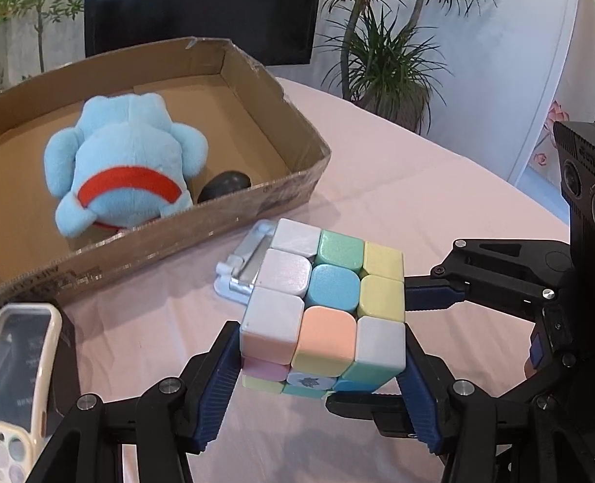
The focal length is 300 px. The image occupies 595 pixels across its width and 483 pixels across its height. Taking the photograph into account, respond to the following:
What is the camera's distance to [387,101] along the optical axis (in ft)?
4.428

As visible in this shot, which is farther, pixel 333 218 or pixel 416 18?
pixel 416 18

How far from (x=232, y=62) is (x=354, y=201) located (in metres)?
0.317

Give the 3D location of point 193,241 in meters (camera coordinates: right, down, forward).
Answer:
(-0.099, 0.000, 0.272)

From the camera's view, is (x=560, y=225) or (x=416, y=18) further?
(x=416, y=18)

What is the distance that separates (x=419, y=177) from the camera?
0.490 meters

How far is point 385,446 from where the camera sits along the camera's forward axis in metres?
0.169

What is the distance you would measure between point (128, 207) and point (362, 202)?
291mm

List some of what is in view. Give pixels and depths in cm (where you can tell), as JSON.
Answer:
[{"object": "white folding phone stand", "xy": [240, 266], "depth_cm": 26.3}, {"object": "blue plush toy", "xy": [118, 164], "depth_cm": 21.9}, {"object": "pastel puzzle cube", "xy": [323, 310], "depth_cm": 9.6}, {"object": "open cardboard box", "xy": [264, 208], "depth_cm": 31.0}, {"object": "small black box", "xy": [67, 349], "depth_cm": 17.1}, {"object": "cream case", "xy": [16, 383]}]

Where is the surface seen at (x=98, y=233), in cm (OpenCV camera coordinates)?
(-21.0, -1.0, 26.3)

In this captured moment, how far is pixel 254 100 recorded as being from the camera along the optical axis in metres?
0.414

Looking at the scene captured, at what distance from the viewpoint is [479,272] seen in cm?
13.3

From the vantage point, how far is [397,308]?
10.0 cm

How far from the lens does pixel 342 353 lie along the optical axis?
3.44 inches

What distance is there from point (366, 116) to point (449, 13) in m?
1.371

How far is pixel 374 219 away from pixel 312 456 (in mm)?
287

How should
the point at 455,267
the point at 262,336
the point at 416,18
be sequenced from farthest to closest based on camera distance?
1. the point at 416,18
2. the point at 455,267
3. the point at 262,336

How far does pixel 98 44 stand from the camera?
2.379 ft
